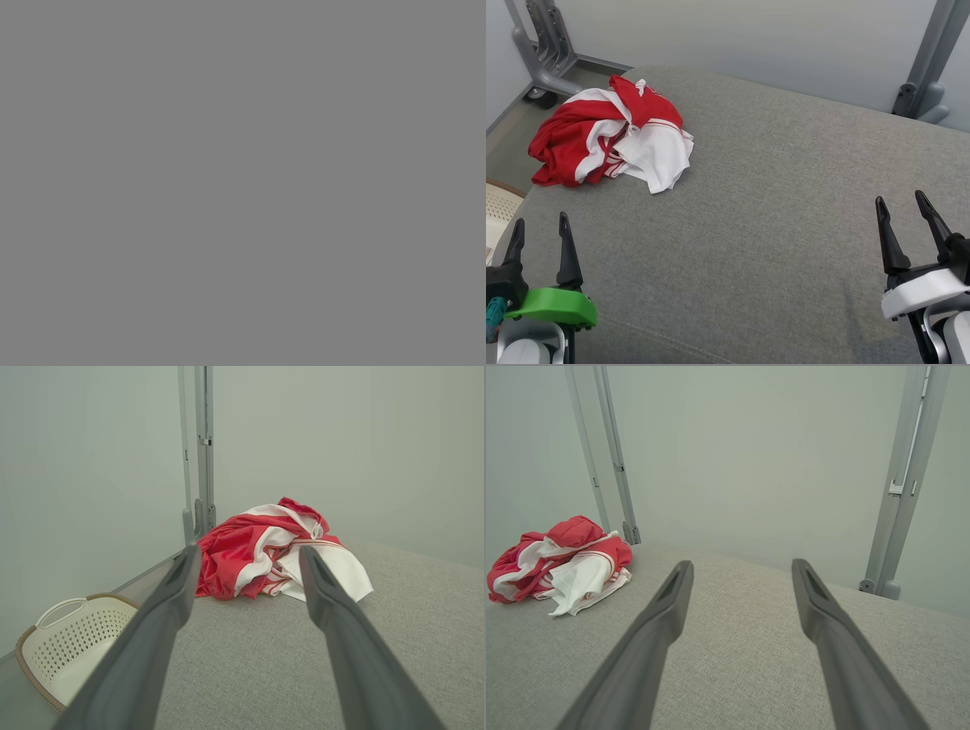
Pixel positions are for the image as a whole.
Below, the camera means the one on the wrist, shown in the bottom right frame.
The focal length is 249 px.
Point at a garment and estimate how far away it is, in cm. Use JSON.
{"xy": [561, 564], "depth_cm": 44.2}
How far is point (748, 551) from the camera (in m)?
0.850
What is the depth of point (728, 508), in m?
0.832
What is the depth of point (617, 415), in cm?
95.8
